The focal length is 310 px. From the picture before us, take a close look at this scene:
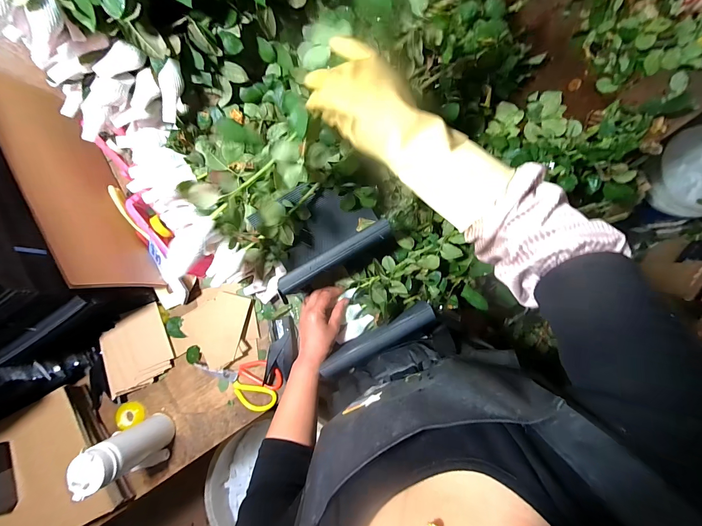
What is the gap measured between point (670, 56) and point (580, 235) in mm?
708

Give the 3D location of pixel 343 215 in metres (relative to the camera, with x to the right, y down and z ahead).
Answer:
(-0.014, -0.091, 0.592)

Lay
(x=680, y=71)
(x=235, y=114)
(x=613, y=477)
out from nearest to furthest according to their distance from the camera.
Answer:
1. (x=613, y=477)
2. (x=235, y=114)
3. (x=680, y=71)

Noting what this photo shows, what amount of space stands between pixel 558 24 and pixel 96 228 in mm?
1104

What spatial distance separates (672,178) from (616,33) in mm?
713

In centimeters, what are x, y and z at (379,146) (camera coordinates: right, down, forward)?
(3.3, -13.7, 36.0)

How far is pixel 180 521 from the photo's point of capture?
1562 mm

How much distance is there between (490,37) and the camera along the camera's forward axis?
0.526m

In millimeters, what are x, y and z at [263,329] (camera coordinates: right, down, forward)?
(-203, 155, 711)

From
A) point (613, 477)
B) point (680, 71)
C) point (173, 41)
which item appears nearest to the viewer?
point (613, 477)

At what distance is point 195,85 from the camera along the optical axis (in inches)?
19.16

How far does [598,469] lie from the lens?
0.183 m

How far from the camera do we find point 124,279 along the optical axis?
2.054 ft

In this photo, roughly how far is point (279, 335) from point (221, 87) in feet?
1.578

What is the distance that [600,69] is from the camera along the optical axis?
26.37 inches

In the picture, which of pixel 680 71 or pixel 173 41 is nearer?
pixel 173 41

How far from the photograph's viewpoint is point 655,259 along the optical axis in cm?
125.2

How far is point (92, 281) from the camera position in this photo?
1.854 feet

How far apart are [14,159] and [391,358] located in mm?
797

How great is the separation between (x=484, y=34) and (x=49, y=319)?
36.40 inches

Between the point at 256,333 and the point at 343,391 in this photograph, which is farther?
the point at 256,333

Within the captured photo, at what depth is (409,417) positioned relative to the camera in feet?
0.860

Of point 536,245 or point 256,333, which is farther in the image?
point 256,333
